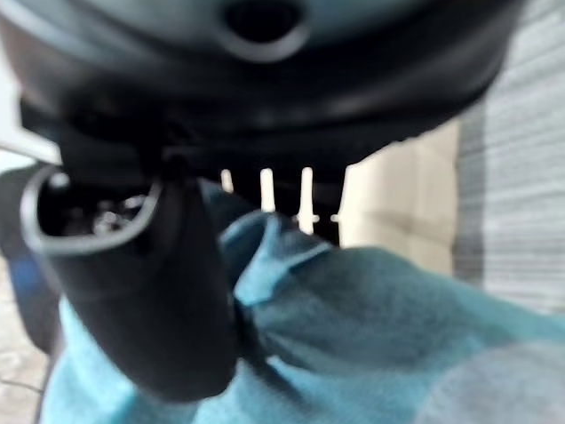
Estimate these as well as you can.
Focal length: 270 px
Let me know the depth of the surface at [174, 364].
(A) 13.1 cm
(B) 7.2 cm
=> B
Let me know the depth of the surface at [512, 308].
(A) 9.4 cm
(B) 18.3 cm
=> A
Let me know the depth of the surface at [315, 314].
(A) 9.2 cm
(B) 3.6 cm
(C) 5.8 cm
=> A
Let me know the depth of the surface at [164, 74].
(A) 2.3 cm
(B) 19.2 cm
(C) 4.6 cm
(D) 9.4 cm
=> C
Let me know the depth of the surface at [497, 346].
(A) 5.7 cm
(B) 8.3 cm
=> B
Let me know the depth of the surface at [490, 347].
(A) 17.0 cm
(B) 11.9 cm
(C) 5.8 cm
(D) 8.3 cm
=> D
